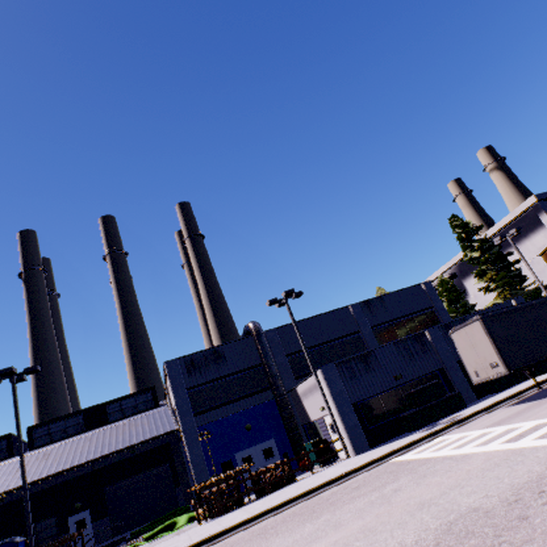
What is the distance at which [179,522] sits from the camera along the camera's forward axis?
25.3 metres

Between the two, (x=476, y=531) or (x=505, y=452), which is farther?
(x=505, y=452)

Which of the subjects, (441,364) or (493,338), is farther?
(441,364)

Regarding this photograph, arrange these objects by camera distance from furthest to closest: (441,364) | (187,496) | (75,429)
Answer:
(75,429), (187,496), (441,364)

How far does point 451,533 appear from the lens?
7996 millimetres

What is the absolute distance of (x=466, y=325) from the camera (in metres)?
21.3

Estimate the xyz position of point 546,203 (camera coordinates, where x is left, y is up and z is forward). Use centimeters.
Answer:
(-3186, 827, 4884)

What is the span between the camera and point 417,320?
3804cm

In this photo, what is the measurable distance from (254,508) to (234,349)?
47.4 ft

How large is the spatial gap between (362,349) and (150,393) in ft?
66.2

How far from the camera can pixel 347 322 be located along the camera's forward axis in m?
36.3

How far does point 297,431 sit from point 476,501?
2236 centimetres

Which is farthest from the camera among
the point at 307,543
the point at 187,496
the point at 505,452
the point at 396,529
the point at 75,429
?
the point at 75,429

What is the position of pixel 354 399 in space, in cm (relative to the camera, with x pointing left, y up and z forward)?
(-474, -733, 2525)

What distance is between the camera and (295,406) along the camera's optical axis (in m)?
32.0

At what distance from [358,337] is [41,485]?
27.2 metres

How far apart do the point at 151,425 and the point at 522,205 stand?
4607 centimetres

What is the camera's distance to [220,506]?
861 inches

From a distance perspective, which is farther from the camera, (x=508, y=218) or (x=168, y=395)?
(x=508, y=218)

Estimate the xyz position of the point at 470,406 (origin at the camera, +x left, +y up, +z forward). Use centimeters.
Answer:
(-1129, -762, 2476)

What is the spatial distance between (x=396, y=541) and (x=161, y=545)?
15.5 m

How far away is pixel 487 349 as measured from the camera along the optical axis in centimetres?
2034

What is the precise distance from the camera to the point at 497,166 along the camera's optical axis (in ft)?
194
